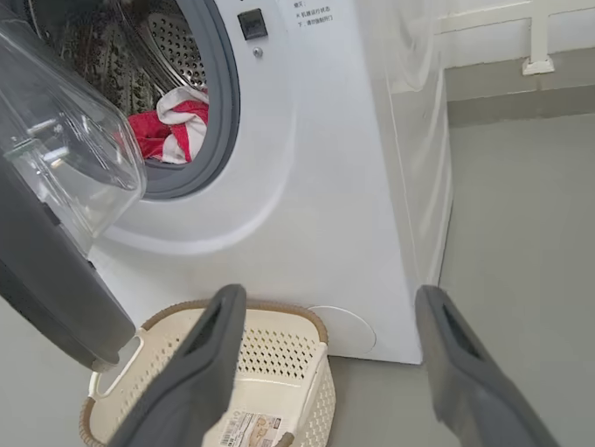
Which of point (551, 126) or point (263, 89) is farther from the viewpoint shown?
point (551, 126)

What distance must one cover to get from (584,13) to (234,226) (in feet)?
3.887

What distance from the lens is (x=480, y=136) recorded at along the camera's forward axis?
1.099 metres

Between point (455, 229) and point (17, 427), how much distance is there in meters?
0.859

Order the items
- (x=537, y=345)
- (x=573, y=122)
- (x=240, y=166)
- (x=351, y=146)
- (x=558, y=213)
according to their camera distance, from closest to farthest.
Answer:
(x=351, y=146) < (x=240, y=166) < (x=537, y=345) < (x=558, y=213) < (x=573, y=122)

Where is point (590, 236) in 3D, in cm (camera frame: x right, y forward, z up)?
(49.4, 70.0, -2.1)

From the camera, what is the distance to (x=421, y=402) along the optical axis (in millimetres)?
542

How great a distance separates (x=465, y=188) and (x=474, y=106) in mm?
325

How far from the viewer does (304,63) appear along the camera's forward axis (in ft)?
1.201

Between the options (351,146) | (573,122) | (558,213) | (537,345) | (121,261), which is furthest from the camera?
(573,122)

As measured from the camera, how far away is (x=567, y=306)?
59.8 cm

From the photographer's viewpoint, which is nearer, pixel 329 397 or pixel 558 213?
pixel 329 397

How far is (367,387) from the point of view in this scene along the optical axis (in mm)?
584

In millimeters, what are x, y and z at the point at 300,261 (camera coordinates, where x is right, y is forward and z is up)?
(2, 512, -46)

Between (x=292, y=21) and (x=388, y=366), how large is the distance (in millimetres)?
463

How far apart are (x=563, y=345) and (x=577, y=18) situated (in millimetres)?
1021

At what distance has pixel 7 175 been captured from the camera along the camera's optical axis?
0.227 m

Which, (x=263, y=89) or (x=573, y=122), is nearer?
(x=263, y=89)

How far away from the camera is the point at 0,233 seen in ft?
0.731

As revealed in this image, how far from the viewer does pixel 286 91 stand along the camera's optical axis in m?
0.405

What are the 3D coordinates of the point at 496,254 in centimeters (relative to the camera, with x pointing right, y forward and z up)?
(34.5, 73.0, -5.3)

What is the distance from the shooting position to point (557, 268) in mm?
663

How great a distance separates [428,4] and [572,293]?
1.519 feet
